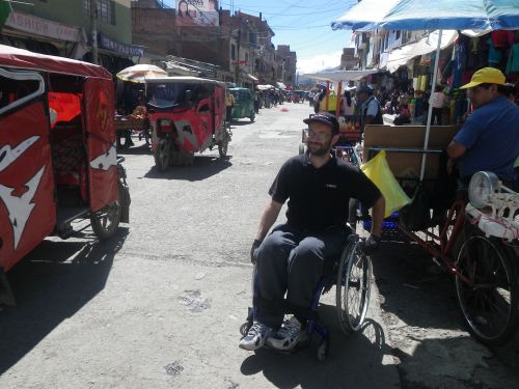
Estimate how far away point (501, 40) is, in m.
6.680
